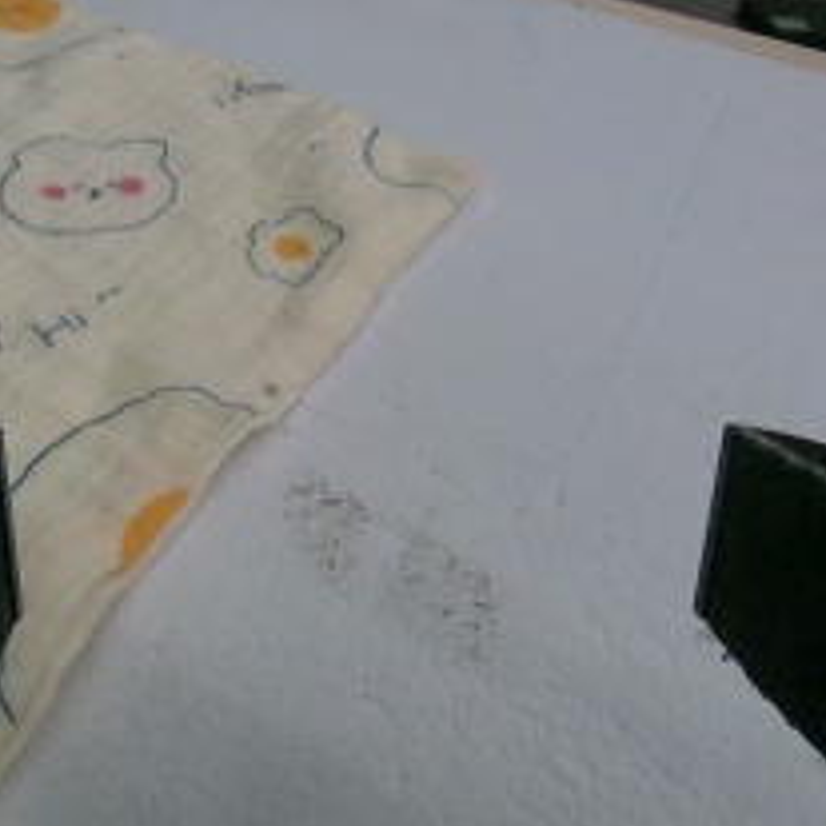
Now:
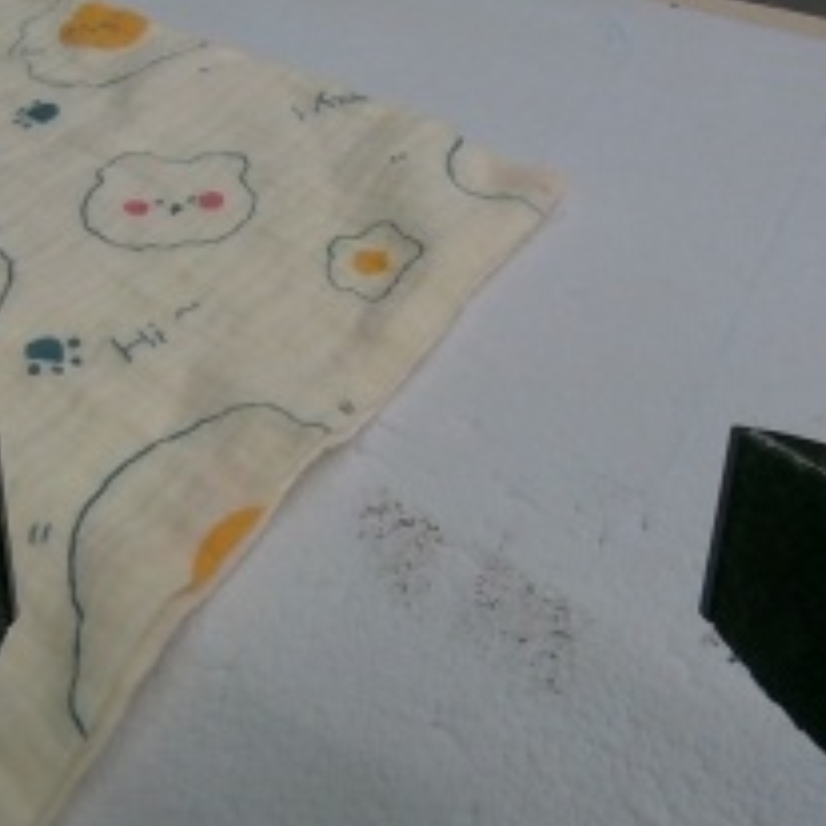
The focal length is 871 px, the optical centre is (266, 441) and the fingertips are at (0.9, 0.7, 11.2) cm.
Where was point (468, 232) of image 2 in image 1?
[387, 219]
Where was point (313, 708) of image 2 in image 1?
[243, 685]
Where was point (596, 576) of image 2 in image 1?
[515, 549]
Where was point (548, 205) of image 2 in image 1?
[463, 194]
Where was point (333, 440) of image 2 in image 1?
[258, 422]
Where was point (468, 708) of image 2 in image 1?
[397, 679]
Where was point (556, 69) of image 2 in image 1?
[468, 64]
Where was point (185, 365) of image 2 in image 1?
[108, 349]
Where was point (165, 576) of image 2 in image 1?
[93, 559]
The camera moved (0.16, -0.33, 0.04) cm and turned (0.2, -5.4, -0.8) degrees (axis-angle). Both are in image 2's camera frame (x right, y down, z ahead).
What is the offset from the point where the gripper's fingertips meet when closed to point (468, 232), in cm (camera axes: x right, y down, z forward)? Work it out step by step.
Same point in image 1: (387, 219)
Lens distortion: small
Corrected for the turn = (387, 219) rotated by (-0.2, 5.4, 0.8) degrees = (475, 221)
Shift in y = 221 − 232 = -11 px
Pixels from centre = 221 − 441 = -220 px
Depth = (focal length × move down − pixels from centre × move ahead) ÷ shift = (871 × (-0.33) − (-220) × 0.04) ÷ (-11) = (-287.43 − (-8.8)) ÷ (-11) = -278.63 ÷ (-11) = 25.3 cm
Right of the camera = (x − centre x) × depth ÷ focal length = (468 − 266) × 25.3 ÷ 871 = 5.9 cm
Down from the camera = (y − centre y) × depth ÷ focal length = (232 − 441) × 25.3 ÷ 871 = -6.1 cm
From the fingertips = (right, down, depth) − fingertips = (5.9, -6.1, 25.3) − (0.9, 0.7, 11.2) = (5.0, -6.8, 14.1) cm
Would the fingertips close on that exact spot? no
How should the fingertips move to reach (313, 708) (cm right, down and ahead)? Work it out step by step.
Same point in image 1: (243, 685)
Lens distortion: small
Corrected for the turn = (243, 685) rotated by (-0.2, 5.4, 0.8) degrees = (322, 689)
Shift in y = 689 − 708 = -19 px
Pixels from centre = 689 − 441 = 248 px
Depth = (focal length × move down − pixels from centre × move ahead) ÷ shift = (871 × (-0.33) − 248 × 0.04) ÷ (-19) = (-287.43 − 9.92) ÷ (-19) = -297.35 ÷ (-19) = 15.7 cm
Right of the camera = (x − centre x) × depth ÷ focal length = (313 − 266) × 15.7 ÷ 871 = 0.8 cm
Down from the camera = (y − centre y) × depth ÷ focal length = (708 − 441) × 15.7 ÷ 871 = 4.8 cm
From the fingertips = (right, down, depth) − fingertips = (0.8, 4.8, 15.7) − (0.9, 0.7, 11.2) = (-0.1, 4.1, 4.5) cm
Would the fingertips close on that exact spot? no
